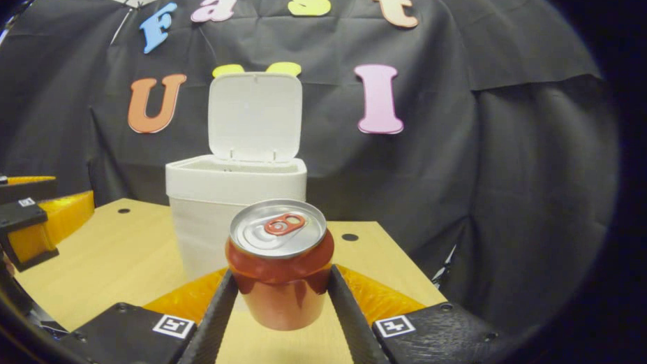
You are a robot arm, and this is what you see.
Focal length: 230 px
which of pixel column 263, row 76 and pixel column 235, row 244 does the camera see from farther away Pixel column 263, row 76
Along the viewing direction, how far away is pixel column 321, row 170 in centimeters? 78.0 centimeters
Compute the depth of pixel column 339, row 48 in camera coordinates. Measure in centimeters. 72.0 centimeters
